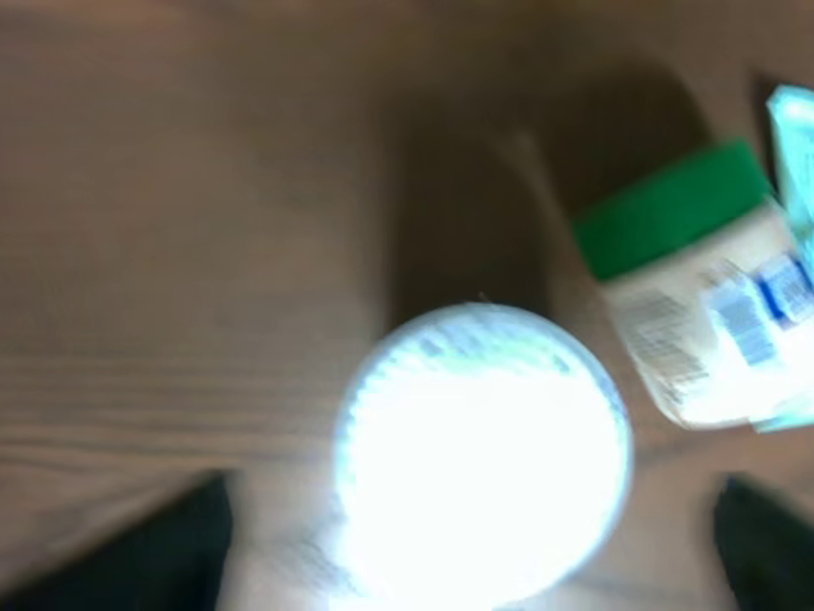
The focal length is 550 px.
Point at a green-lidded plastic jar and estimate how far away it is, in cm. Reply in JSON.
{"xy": [685, 240], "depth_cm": 16.5}
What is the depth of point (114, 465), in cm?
22.6
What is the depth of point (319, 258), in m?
0.23
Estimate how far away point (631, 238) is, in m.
0.17
